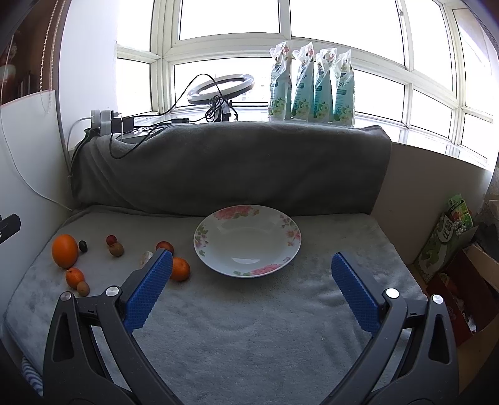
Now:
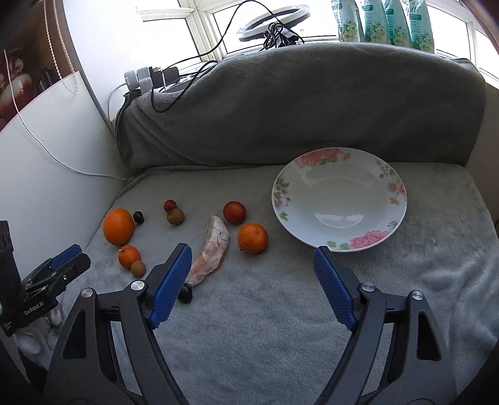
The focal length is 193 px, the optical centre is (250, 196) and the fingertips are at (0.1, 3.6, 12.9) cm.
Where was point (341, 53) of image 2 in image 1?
[258, 132]
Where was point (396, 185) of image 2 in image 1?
[294, 232]
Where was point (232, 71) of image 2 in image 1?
[175, 137]
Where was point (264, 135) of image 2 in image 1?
[191, 191]
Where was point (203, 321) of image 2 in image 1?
[140, 330]
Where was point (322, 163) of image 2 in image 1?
[236, 217]
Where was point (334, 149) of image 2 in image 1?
[246, 206]
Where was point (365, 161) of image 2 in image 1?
[271, 215]
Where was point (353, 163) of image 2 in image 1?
[261, 217]
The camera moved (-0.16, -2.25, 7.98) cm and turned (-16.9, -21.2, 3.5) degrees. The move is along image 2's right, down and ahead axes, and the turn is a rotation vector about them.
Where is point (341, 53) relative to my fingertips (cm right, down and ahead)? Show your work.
Same point in image 1: (258, 132)
Lens distortion: too large to triangulate
Estimated depth: about 17.8 cm
Right of the camera: about 11.8 cm
Down from the camera: about -18.6 cm
Offset = (right, down, depth) - fingertips = (11.8, -18.6, 17.8) - (0.1, 3.6, 12.9) = (11.7, -22.2, 4.9) cm
Would closing now pinch that exact spot? no
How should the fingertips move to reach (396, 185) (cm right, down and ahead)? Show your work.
Same point in image 1: (294, 232)
Lens distortion: too large to triangulate
Estimated depth: about 19.8 cm
Right of the camera: about 19.1 cm
Down from the camera: about -1.4 cm
Offset = (right, down, depth) - fingertips = (19.1, -1.4, 19.8) - (0.1, 3.6, 12.9) = (19.0, -5.0, 6.9) cm
Would closing now pinch that exact spot? no
